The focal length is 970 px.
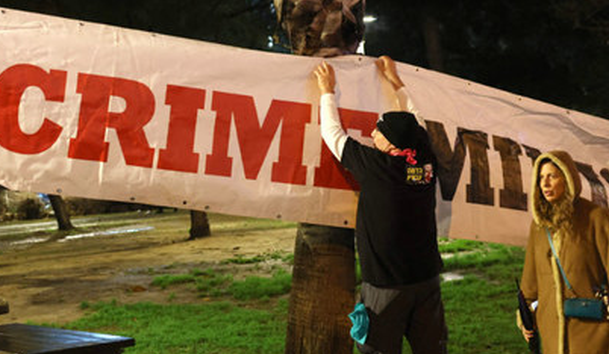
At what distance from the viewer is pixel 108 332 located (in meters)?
10.3

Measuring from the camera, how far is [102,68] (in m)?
5.26

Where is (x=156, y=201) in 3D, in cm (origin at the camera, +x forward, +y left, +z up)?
(530, 81, -14)

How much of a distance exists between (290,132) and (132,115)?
0.91m

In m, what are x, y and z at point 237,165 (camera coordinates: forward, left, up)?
(5.47, 0.38, 0.06)

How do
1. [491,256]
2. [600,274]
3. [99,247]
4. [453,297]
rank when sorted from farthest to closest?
1. [99,247]
2. [491,256]
3. [453,297]
4. [600,274]

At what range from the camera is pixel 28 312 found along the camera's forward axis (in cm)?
1215

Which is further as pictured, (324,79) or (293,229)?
(293,229)

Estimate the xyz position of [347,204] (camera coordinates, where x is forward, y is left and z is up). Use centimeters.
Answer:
(561, -25, -16)

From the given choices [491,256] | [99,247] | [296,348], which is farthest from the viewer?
[99,247]

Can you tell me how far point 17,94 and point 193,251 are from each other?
537 inches

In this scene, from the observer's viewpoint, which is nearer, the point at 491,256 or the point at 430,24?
the point at 491,256

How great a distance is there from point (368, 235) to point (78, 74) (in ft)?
5.90

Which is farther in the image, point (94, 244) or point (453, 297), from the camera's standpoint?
point (94, 244)

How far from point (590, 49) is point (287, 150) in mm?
20931

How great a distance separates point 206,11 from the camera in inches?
871

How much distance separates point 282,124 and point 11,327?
2601mm

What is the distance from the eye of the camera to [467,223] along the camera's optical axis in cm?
603

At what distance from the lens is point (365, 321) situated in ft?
16.9

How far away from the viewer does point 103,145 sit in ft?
17.1

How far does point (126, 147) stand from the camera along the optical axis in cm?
526

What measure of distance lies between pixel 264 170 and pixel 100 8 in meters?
17.4

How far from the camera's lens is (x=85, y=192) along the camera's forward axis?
16.9 ft
